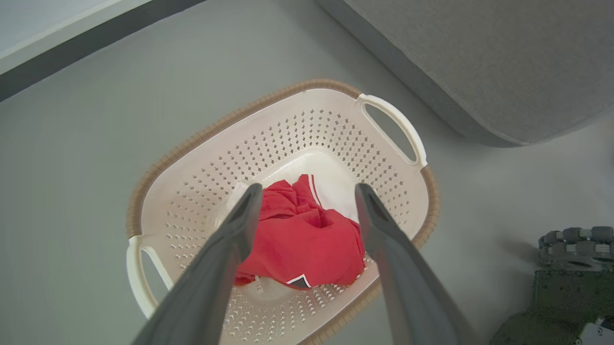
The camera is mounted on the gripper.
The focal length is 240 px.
Which object has the greater depth, the point at column 259, row 20 or the point at column 73, row 326? The point at column 259, row 20
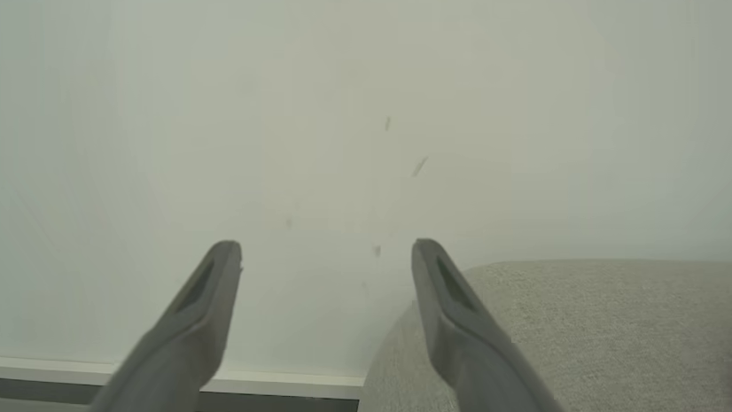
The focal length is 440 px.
Which object has the greater depth, the point at column 678, row 37 or the point at column 90, row 354? The point at column 90, row 354
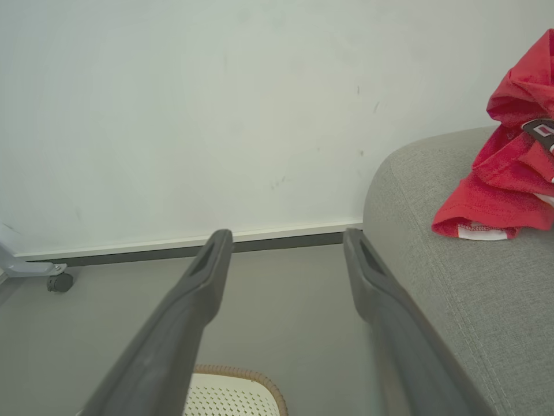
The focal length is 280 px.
Which object has the greater depth, the point at column 333, row 322 or the point at column 34, row 331? The point at column 34, row 331
